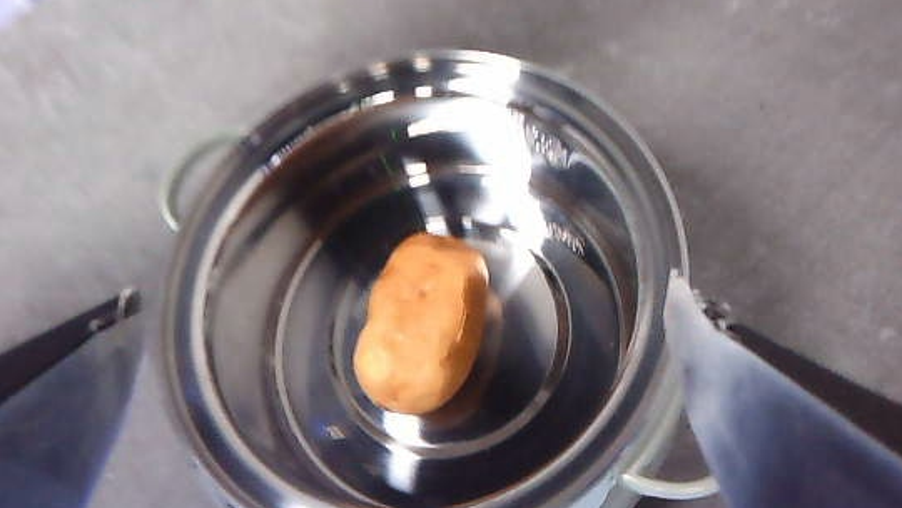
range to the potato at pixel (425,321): 354 millimetres
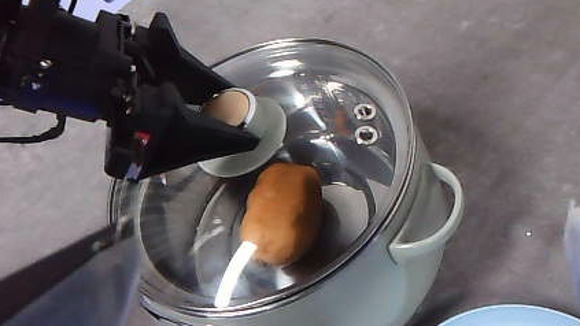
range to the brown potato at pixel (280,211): 472 millimetres
